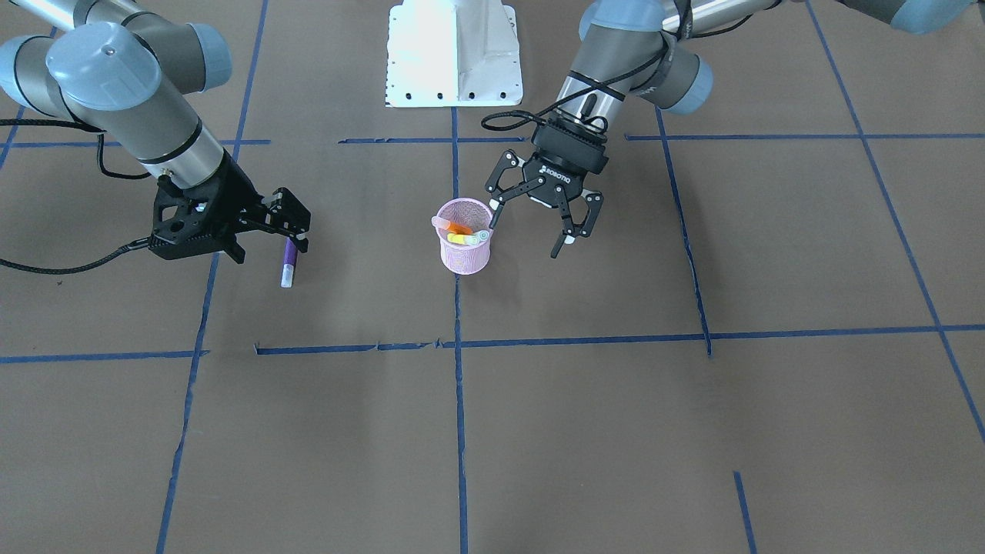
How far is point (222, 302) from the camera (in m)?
0.846
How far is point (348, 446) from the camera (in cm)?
76.5
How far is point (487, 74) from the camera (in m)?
1.046
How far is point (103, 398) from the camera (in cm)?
78.0
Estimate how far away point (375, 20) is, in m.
1.118
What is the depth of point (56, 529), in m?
0.707
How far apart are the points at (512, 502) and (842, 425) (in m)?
0.518
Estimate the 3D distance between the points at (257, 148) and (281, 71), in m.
0.186
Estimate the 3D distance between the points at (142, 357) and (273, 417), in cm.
22.9
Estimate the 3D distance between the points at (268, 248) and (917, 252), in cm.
113.2
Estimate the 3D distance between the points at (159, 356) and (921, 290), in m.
1.254
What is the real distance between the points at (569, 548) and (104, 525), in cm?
62.9
